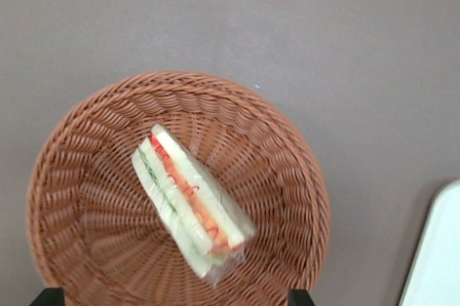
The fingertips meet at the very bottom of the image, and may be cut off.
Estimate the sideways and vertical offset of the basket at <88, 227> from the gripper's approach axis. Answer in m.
0.116 meters to the left, 0.047 meters down

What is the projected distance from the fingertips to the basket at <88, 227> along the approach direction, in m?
0.244 meters

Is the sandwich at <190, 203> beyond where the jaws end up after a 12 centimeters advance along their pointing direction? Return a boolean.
true

